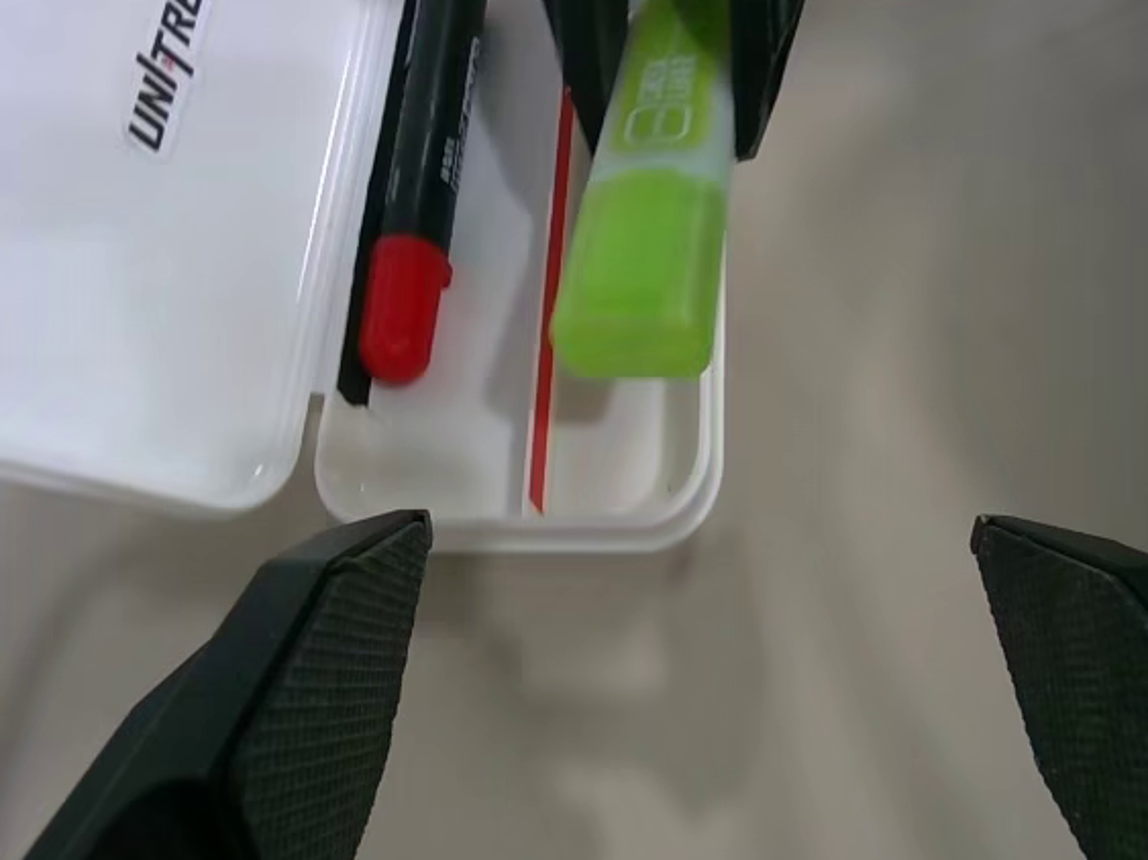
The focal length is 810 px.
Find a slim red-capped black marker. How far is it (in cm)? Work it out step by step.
Location: (410, 272)
Endpoints: (387, 178), (458, 187)
Span in the image = √((458 − 387)² + (187 − 178)²) = 72 px
True span ≈ 1.5 cm
Depth = focal length × true span ÷ span in the image = 810 × 1.5 ÷ 72 = 16.9 cm
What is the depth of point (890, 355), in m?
0.181
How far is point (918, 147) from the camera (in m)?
0.196
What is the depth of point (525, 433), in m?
0.171
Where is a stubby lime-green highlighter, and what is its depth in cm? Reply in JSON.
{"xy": [641, 282], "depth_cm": 10.3}
